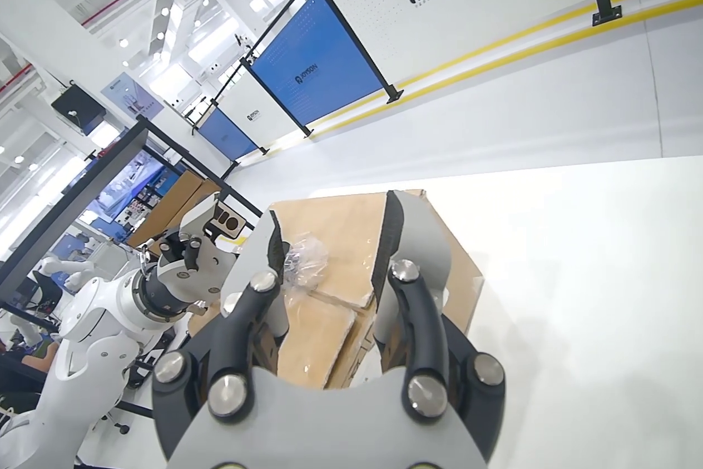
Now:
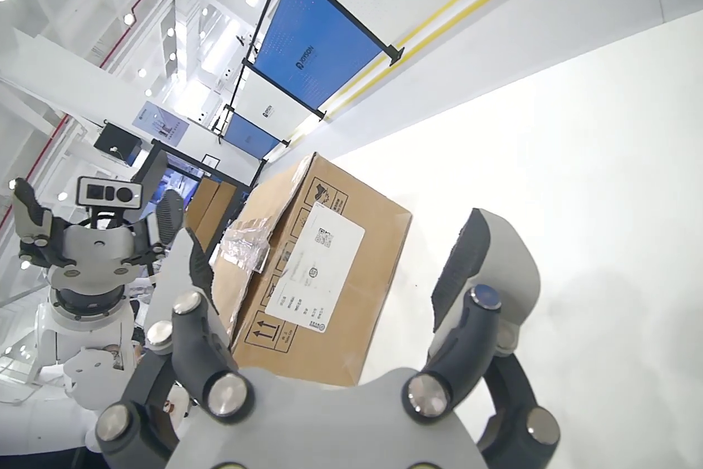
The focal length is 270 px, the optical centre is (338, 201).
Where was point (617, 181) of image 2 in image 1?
out of view
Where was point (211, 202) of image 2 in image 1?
[191, 197]
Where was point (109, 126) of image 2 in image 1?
[74, 88]
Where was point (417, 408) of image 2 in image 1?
on the gripper
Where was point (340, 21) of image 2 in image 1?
[349, 48]
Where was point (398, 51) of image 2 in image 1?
[397, 92]
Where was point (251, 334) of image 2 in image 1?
hidden
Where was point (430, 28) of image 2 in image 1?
[433, 78]
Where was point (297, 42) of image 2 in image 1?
[301, 56]
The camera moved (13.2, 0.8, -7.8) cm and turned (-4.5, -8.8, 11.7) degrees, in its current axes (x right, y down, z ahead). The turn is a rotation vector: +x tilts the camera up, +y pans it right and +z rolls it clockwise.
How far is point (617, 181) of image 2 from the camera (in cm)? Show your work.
Match in image 1: out of view, so can't triangulate
Estimated depth ≈ 18.9 cm
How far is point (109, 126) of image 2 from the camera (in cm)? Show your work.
Match in image 1: (74, 88)
Lens distortion: too large to triangulate
Estimated depth ≈ 321.5 cm
